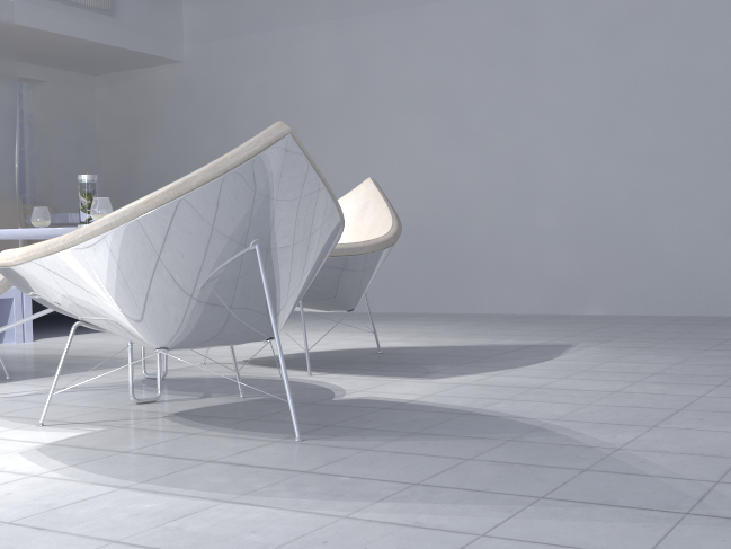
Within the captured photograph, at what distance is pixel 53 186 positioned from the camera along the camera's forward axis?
8.14 m

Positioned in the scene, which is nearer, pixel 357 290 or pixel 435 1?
pixel 357 290

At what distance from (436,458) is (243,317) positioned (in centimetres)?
70

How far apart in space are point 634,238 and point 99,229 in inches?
180

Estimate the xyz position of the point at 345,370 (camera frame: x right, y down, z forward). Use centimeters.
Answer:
(-8, 36, 374)

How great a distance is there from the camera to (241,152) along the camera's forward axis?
91.2 inches

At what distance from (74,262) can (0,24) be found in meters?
3.55

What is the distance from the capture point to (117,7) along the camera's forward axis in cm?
740

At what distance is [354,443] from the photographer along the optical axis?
7.58ft

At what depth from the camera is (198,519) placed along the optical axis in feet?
5.52

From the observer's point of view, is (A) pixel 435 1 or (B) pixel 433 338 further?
(A) pixel 435 1

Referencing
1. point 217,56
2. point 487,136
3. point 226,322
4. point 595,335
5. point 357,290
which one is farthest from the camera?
point 217,56

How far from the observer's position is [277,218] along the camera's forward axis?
8.06 ft

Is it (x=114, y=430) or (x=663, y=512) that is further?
(x=114, y=430)

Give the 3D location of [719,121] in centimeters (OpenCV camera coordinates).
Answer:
(211, -91, 596)

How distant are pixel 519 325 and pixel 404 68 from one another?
227 centimetres

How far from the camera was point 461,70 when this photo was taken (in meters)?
6.80

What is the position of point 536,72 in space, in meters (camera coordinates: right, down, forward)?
(1.12, -1.32, 6.53)

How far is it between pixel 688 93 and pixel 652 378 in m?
3.26

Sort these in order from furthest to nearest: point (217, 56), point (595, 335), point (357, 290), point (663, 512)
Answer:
1. point (217, 56)
2. point (595, 335)
3. point (357, 290)
4. point (663, 512)

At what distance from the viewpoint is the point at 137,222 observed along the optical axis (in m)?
2.29

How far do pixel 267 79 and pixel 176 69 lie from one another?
3.03 ft

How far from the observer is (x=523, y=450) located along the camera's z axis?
218cm
